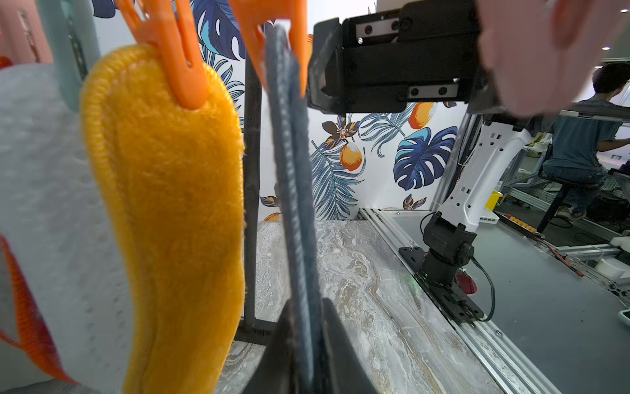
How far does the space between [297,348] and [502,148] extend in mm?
498

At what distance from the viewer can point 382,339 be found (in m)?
0.38

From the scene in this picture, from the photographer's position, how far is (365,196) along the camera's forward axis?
0.77m

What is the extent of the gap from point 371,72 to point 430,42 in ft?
0.15

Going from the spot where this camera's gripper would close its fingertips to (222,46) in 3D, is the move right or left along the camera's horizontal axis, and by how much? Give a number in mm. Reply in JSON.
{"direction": "left", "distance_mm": 204}

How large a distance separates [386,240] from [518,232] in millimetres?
528

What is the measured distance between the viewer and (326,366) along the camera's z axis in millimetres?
63

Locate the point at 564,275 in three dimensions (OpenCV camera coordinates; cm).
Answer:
(68.9, 22.6, 59.5)

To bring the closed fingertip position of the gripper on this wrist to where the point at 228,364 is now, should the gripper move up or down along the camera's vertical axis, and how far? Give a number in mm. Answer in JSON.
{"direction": "down", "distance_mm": 189}

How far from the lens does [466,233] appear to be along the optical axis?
42.9 centimetres

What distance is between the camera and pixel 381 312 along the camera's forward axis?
1.395ft

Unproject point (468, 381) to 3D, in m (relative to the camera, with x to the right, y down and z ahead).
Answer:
(0.244, 0.282, 0.340)

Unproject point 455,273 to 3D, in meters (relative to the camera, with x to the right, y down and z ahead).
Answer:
(0.320, 0.179, 0.484)

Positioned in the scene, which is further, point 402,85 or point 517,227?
point 517,227

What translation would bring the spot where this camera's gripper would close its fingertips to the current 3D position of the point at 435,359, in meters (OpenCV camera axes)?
(0.206, 0.216, 0.266)

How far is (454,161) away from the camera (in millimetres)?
761

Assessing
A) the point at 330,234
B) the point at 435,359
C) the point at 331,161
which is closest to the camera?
the point at 435,359

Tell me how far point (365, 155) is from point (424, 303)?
16.12 inches

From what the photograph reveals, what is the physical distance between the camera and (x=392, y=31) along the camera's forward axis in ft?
0.57

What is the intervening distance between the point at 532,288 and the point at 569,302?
0.07 meters

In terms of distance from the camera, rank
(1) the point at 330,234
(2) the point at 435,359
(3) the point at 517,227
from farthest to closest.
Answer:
1. (3) the point at 517,227
2. (1) the point at 330,234
3. (2) the point at 435,359

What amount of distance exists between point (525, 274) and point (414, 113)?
504mm

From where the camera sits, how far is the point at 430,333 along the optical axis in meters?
0.40

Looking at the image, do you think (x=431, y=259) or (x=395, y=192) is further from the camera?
(x=395, y=192)

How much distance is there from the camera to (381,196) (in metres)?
0.78

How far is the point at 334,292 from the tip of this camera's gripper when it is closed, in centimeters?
39.2
